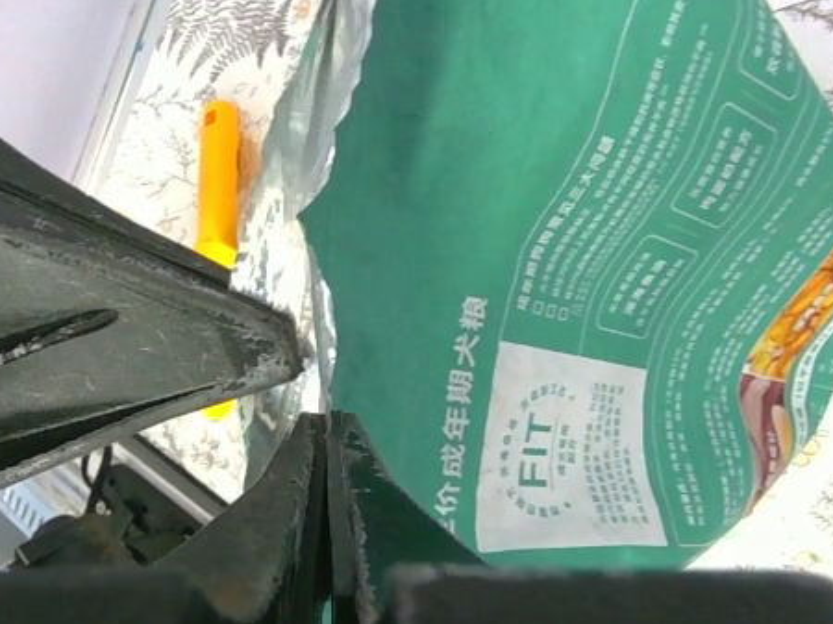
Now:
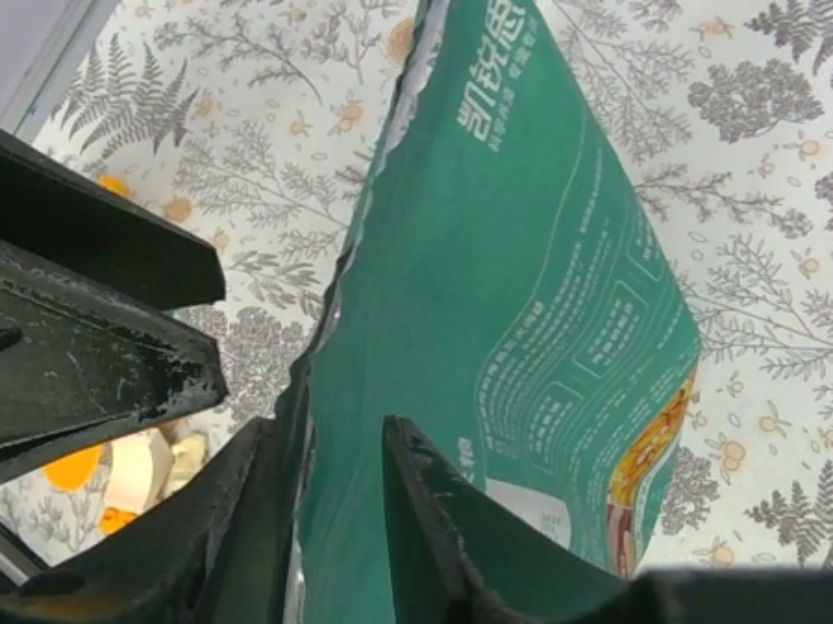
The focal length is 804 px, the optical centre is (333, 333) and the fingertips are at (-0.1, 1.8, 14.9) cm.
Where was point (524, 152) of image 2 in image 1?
out of view
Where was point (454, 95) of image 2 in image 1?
out of view
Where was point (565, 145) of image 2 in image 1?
out of view
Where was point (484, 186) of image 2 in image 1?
[514, 0]
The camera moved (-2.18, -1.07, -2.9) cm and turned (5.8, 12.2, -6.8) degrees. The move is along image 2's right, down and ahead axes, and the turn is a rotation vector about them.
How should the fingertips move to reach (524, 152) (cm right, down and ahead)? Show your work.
In image 1: out of view, so can't triangulate
Depth ≈ 20.5 cm
Right of the camera = (x - centre x) * depth / focal length = (524 - 333) * 20.5 / 804 = 4.9 cm
Down from the camera = (y - centre y) * depth / focal length = (152 - 333) * 20.5 / 804 = -4.6 cm
From the fingertips = (right, down, depth) - fingertips = (4.9, -4.6, 20.5) - (-0.1, 1.8, 14.9) = (5.0, -6.4, 5.6) cm
Between the fingers? no
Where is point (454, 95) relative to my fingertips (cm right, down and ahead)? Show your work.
In image 1: out of view, so can't triangulate
Depth ≈ 18.0 cm
Right of the camera = (x - centre x) * depth / focal length = (454 - 333) * 18.0 / 804 = 2.7 cm
Down from the camera = (y - centre y) * depth / focal length = (95 - 333) * 18.0 / 804 = -5.3 cm
From the fingertips = (right, down, depth) - fingertips = (2.7, -5.3, 18.0) - (-0.1, 1.8, 14.9) = (2.8, -7.1, 3.1) cm
Between the fingers? no
